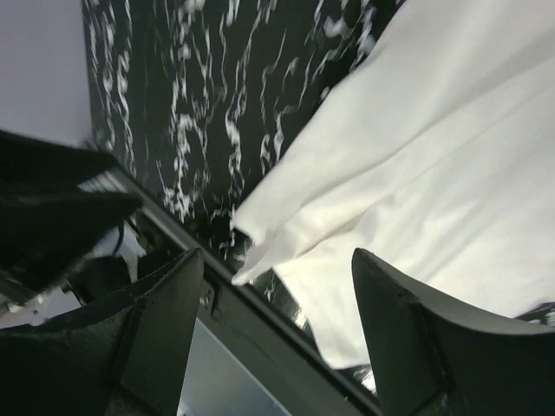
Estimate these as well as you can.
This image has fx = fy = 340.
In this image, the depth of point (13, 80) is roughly 50.3 centimeters.
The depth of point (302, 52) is 27.7 centimeters.
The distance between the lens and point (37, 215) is 17.1 centimeters.
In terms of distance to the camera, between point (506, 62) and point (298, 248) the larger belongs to point (298, 248).
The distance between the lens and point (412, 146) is 23.9 centimeters.
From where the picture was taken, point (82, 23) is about 48.0 centimeters away.
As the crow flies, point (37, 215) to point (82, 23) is 44.0 centimeters.
